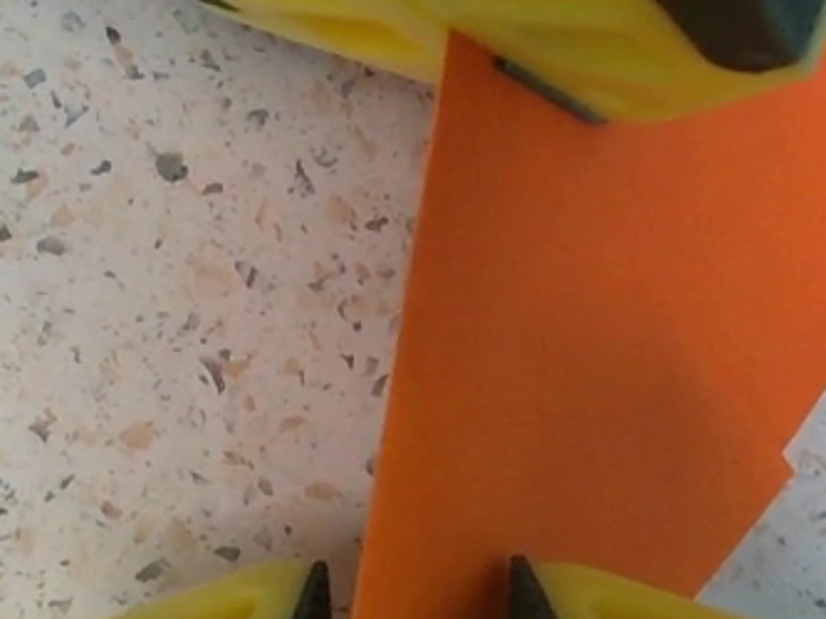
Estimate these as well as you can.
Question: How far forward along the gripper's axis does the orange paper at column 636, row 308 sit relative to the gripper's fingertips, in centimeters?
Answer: roughly 2.2 cm

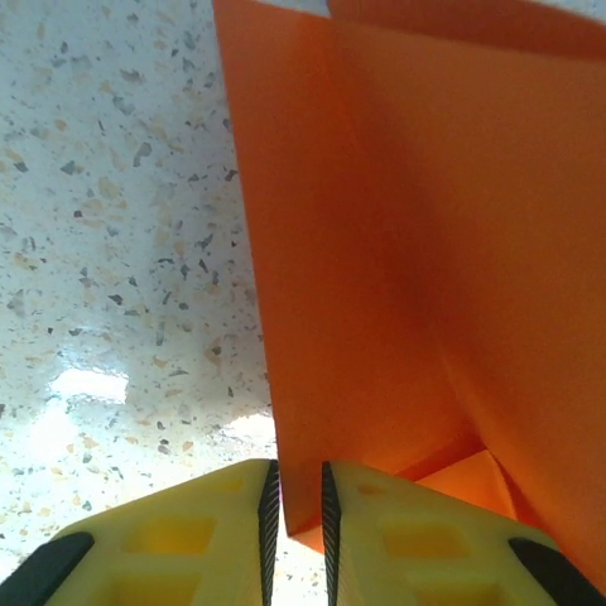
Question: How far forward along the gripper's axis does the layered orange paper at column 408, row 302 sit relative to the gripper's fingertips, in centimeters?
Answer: roughly 2.2 cm

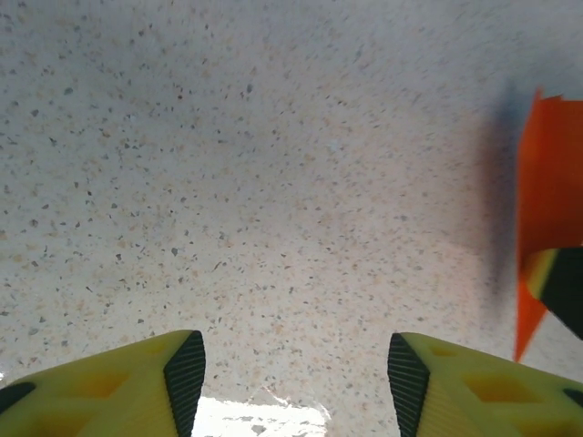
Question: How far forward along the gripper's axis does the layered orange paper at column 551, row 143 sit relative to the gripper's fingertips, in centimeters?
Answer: roughly 20.3 cm

